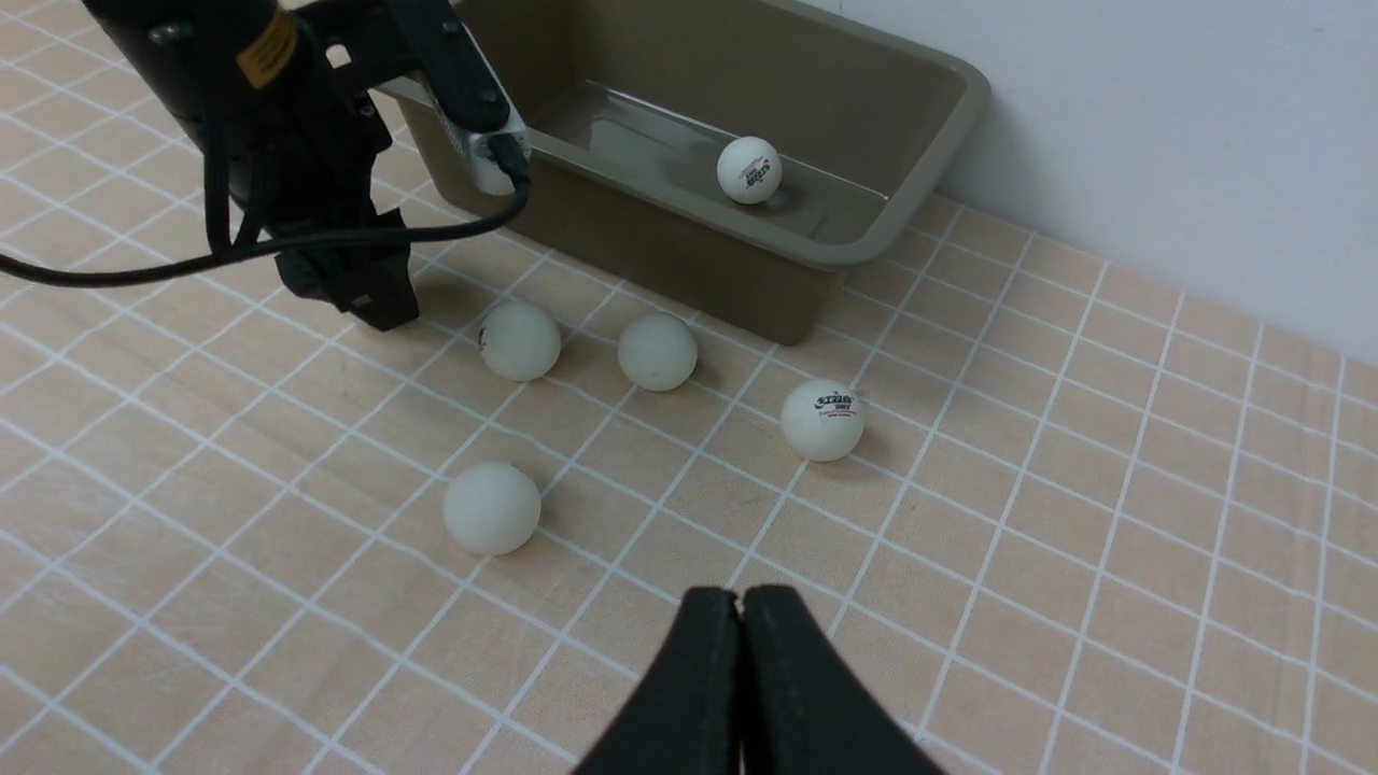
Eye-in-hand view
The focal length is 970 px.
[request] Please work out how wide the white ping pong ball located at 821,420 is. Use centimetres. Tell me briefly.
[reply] About 3.8 cm, judging by the image.
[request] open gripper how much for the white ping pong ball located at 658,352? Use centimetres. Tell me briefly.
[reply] About 3.8 cm, judging by the image.
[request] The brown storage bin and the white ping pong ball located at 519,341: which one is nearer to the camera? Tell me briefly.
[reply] The white ping pong ball is closest.
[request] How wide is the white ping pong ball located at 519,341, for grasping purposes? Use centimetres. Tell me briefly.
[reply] It's about 3.9 cm across.
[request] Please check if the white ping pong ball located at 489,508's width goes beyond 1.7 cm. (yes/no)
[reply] yes
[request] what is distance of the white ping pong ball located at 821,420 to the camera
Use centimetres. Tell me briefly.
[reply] Somewhere near 45.2 cm.
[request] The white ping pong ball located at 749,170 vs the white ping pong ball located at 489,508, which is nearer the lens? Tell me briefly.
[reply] Closer: the white ping pong ball located at 489,508
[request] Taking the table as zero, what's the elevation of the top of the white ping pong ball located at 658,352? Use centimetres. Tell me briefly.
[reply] It reaches 3.6 cm.
